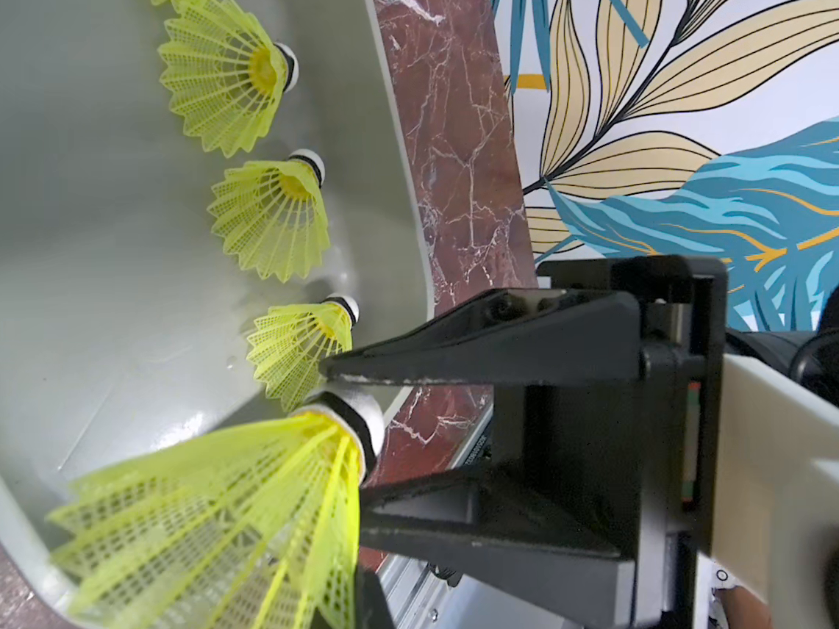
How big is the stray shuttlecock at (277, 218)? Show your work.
Physical size ≈ 6.3 cm
Edge pixels: (212, 231), (324, 209)
Size in the image = √((324 − 212)² + (231 − 209)²) = 114 px
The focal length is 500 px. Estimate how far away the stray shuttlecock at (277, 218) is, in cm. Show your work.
Distance from the camera = focal length × physical size ÷ size in the image = 500 × 6.3 ÷ 114 = 27.6 cm
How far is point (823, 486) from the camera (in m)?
0.084
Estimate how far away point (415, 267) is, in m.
0.320
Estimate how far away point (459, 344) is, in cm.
12.6
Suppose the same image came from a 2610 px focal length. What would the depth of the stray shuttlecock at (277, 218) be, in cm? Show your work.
Distance from the camera = focal length × physical size ÷ size in the image = 2610 × 6.3 ÷ 114 = 144.2 cm
